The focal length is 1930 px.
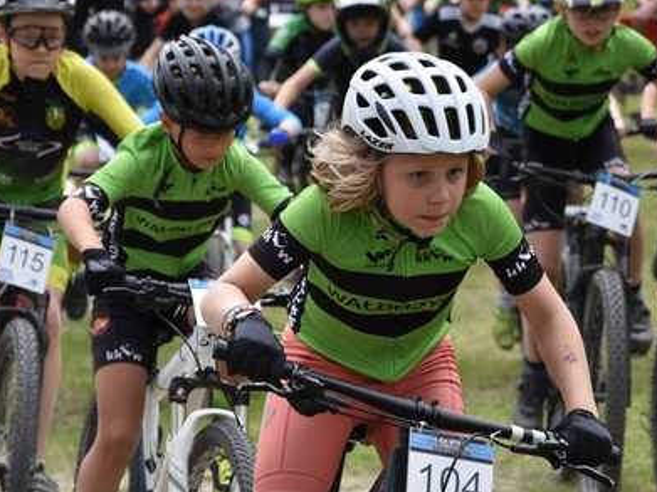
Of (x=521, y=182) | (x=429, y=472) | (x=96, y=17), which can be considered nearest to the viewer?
(x=429, y=472)

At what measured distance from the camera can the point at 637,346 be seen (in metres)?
9.69

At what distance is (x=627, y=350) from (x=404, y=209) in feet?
10.5

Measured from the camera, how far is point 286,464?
4.72 meters

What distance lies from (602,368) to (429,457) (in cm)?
369

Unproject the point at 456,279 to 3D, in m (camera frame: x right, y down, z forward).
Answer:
(0.32, 0.08, 4.85)

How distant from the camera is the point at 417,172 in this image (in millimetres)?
4567

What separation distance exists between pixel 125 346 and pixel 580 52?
11.3 ft

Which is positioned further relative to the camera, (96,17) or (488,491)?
(96,17)

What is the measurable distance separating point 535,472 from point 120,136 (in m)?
2.54

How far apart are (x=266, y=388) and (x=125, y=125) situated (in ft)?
10.5

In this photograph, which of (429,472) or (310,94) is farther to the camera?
(310,94)

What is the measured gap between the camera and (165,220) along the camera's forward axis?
625 cm

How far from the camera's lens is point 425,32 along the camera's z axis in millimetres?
13741

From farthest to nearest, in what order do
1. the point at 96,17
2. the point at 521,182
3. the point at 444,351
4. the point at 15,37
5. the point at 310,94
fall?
the point at 310,94 → the point at 96,17 → the point at 521,182 → the point at 15,37 → the point at 444,351

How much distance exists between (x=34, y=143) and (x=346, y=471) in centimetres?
220

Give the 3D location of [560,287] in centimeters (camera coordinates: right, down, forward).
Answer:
(103, 19, 858)

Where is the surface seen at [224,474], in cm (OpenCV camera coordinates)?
(-29, 63, 534)

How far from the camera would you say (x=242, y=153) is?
6340 mm

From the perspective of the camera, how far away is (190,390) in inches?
225

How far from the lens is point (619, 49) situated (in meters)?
8.65

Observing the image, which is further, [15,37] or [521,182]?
[521,182]

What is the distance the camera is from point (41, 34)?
7433mm
